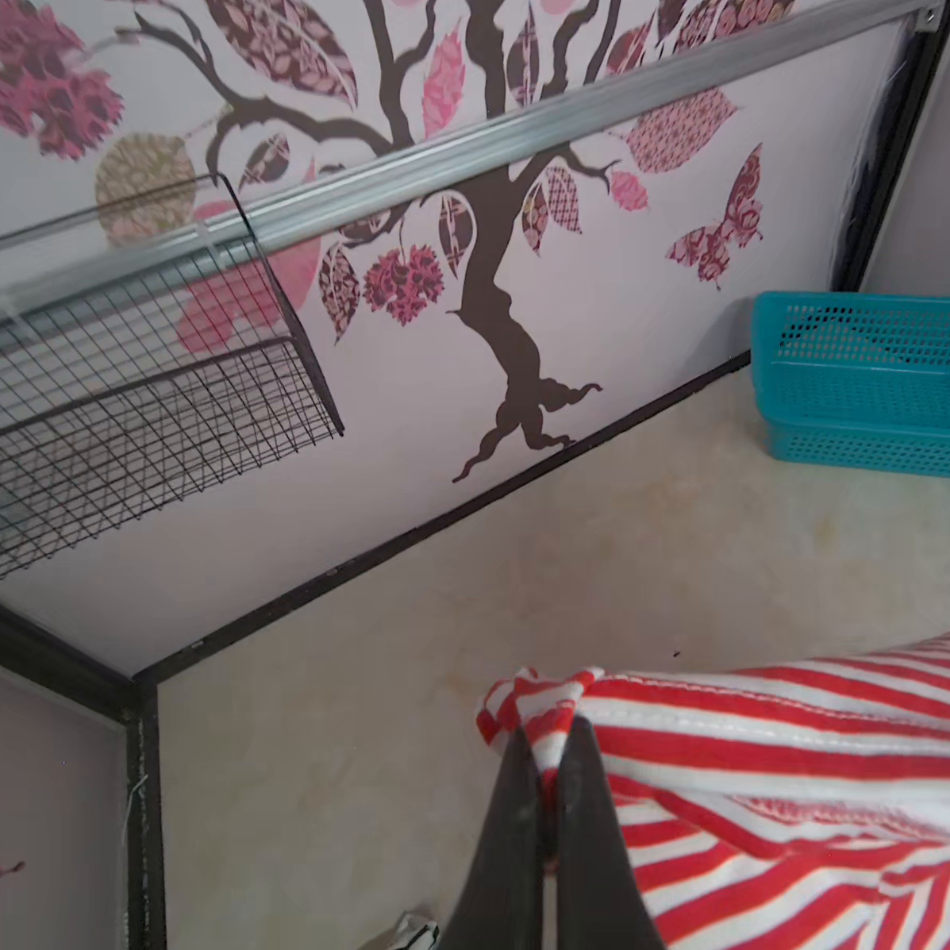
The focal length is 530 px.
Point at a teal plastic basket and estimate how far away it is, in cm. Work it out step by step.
Pixel: (902, 385)
Endpoints: (919, 473), (927, 299)
Size in pixels = sqrt((927 - 919)^2 + (473 - 299)^2) = 174 px
Physical size: about 23.9 cm
Distance = focal length * physical size / size in pixels = 530 * 23.9 / 174 = 72.8 cm
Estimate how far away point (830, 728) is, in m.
0.156
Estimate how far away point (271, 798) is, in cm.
54.4
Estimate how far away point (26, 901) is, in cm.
42.7
